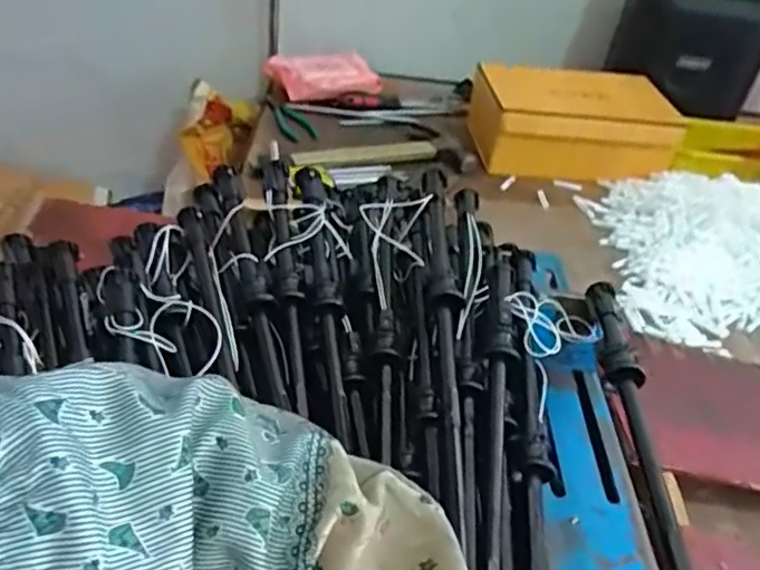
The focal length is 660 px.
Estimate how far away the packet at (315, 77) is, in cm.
111.1
